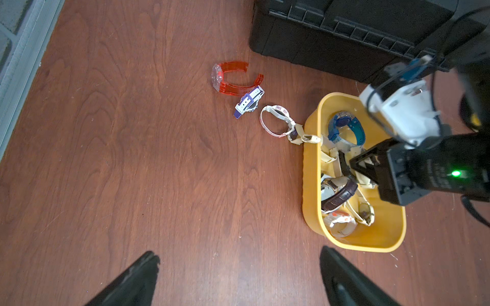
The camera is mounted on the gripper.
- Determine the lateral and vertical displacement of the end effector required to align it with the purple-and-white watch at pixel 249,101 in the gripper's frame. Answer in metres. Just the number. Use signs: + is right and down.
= [0.013, -0.031]
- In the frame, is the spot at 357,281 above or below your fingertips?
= below
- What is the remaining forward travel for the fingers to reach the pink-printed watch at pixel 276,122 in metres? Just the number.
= 0.278
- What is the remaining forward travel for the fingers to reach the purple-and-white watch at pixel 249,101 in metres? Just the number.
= 0.248
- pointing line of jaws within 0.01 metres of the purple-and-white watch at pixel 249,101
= no
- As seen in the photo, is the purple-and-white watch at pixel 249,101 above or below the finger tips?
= above
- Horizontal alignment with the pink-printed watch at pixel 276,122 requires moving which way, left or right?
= right
